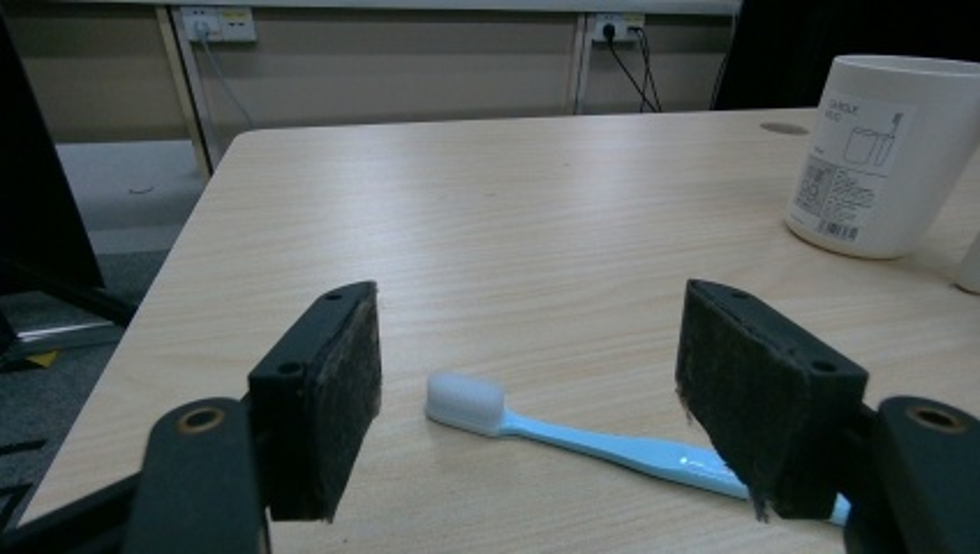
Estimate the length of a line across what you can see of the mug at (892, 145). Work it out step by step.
Actual span ≈ 11.4 cm
Edges: (859, 257), (918, 58)
Apparent span = √((918 - 859)² + (257 - 58)²) = 208 px
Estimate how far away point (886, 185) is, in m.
0.253
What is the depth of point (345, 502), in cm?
13.7
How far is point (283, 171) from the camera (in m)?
0.360
